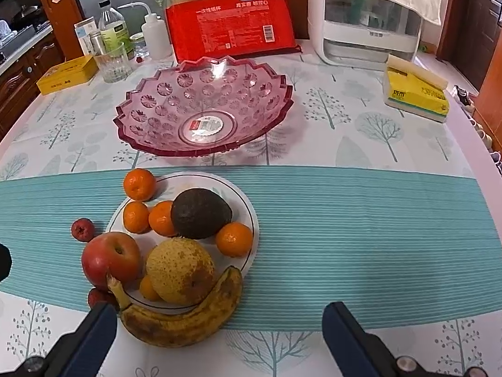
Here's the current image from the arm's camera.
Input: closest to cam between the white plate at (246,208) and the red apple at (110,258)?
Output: red apple
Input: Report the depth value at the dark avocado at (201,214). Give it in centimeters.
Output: 29.3
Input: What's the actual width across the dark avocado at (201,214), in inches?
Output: 2.4
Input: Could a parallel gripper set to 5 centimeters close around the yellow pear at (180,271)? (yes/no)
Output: No.
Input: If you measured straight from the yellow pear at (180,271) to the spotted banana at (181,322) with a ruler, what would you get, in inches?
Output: 2.1
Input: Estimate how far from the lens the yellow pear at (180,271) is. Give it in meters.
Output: 0.254
